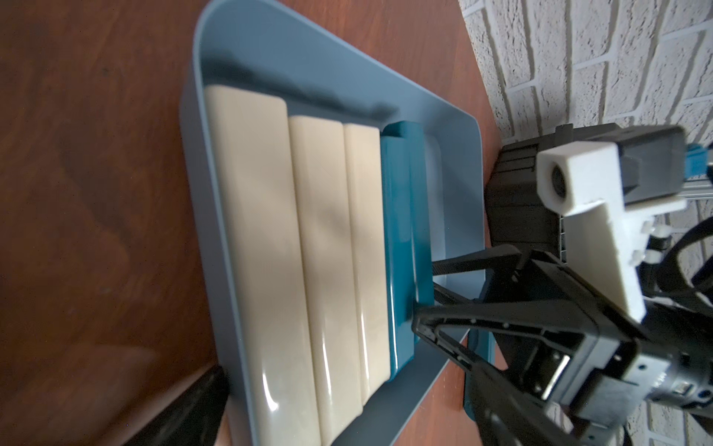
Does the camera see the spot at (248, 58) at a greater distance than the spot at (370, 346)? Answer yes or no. no
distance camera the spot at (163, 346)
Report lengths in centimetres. 9.1
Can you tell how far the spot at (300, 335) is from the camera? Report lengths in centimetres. 9.7
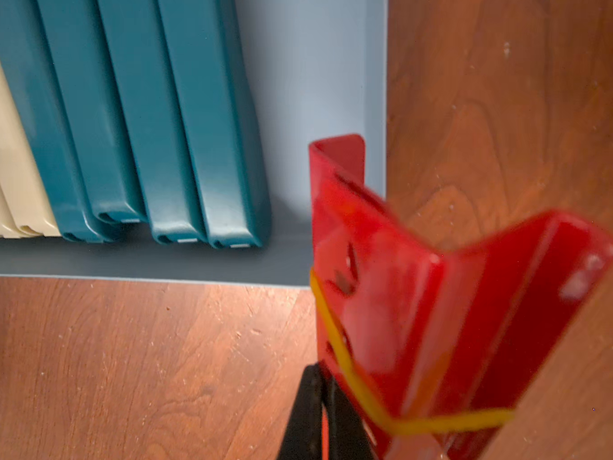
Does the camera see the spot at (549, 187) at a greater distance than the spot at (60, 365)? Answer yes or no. no
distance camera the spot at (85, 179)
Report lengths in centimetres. 16.4
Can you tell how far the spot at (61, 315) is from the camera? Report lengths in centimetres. 24.8
